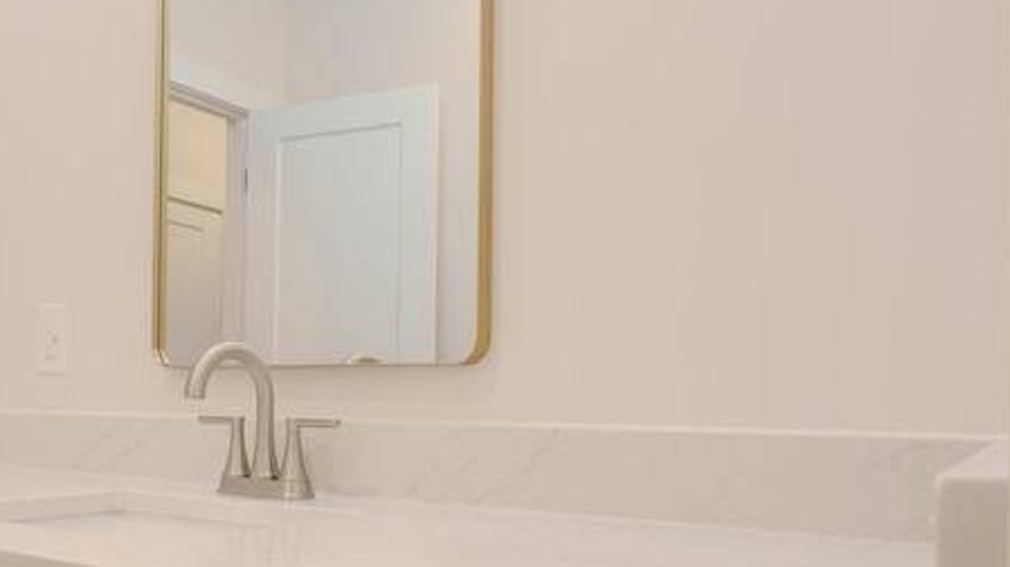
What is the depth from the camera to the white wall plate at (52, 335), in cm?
169.3
